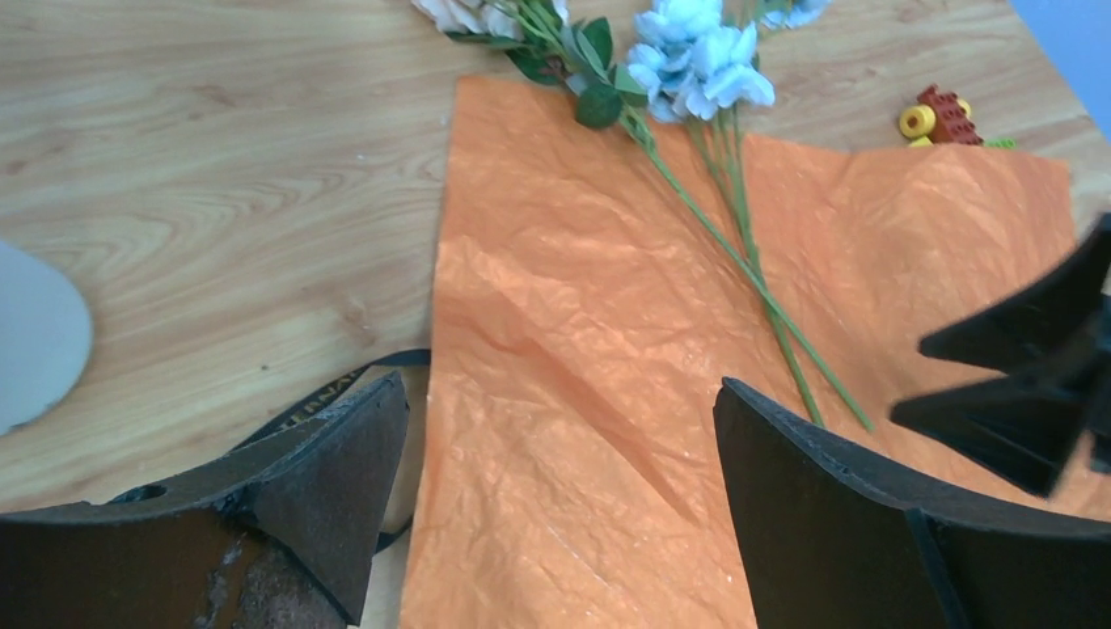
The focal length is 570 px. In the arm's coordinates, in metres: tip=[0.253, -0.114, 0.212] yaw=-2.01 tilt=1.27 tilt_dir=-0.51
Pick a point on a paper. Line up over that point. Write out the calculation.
Paper: at (599, 315)
Spot straight below the gripper: (487, 465)
Gap right in the image ≈ 0.071 m
Gap up in the image ≈ 0.104 m
Image right, in the arm's axes = (cos(yaw), sin(yaw)) = (cos(-2.01), sin(-2.01)) = (-0.425, -0.905)
Image up, in the arm's axes = (-sin(yaw), cos(yaw)) = (0.905, -0.425)
Move = gap right * image right + gap up * image up = 0.071 * (-0.425, -0.905) + 0.104 * (0.905, -0.425) = (0.064, -0.108) m
New position = tip + move = (0.253, -0.114) + (0.064, -0.108) = (0.317, -0.222) m
Distance to move = sqrt(0.064^2 + (-0.108)^2) = 0.126 m
Already lined up (within 0.02 m)? 0.126 >= 0.02, so no
